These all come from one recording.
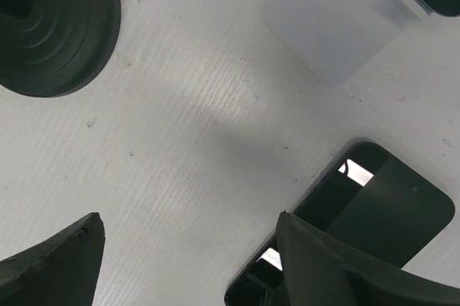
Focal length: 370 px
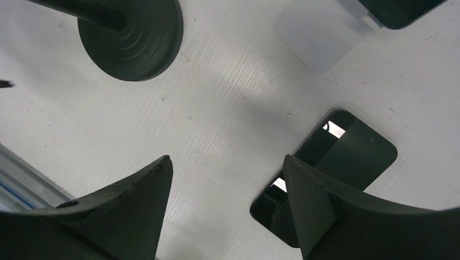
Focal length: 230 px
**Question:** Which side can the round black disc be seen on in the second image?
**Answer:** Left.

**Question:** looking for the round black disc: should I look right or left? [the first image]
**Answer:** Left.

